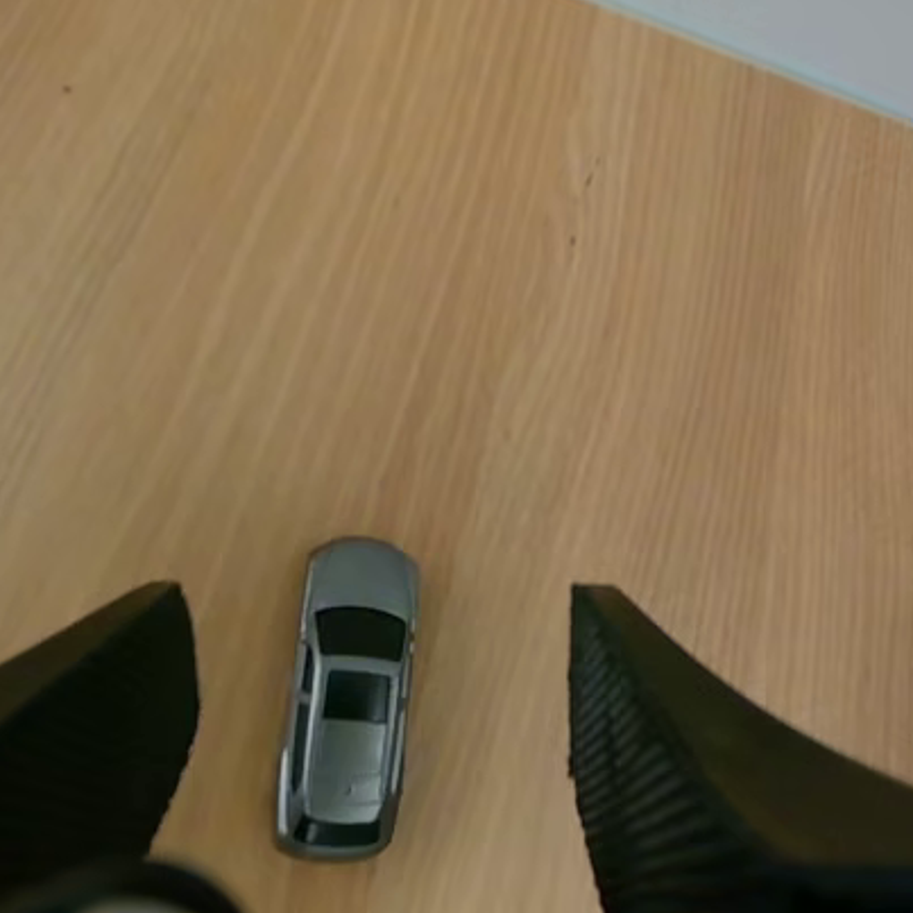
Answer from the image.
Operator: how wide the car is? Measure in inches.
Robot: 1.0
Operator: Please tell me how long the car is. Measure in inches.
Robot: 2.6
